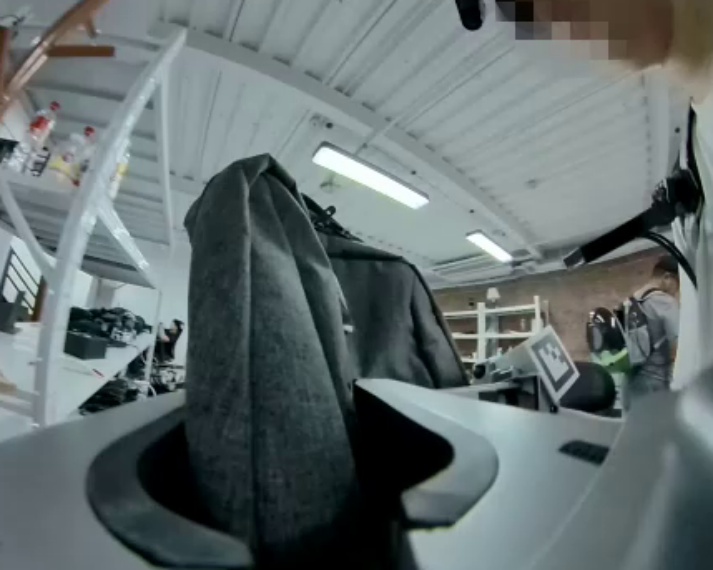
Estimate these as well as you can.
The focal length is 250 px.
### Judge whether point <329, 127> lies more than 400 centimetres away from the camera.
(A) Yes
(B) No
B

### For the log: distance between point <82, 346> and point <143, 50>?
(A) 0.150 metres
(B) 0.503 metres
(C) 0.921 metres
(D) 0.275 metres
C

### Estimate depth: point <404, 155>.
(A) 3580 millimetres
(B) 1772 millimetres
B

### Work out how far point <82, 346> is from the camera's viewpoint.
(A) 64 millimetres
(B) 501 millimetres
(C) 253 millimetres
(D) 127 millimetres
B

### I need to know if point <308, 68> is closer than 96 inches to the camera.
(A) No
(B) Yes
B

